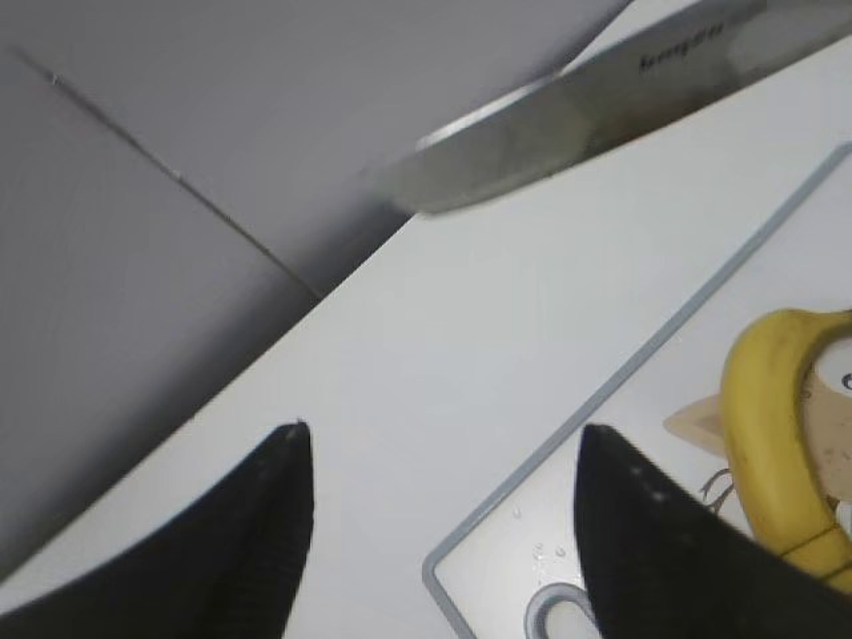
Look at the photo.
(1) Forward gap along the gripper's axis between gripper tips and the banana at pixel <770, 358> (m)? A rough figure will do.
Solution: 0.20 metres
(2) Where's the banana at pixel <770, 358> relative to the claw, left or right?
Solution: right
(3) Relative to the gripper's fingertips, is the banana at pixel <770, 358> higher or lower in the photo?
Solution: higher
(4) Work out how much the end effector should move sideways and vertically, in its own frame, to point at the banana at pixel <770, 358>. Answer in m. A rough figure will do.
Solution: 0.17 metres to the right and 0.07 metres down
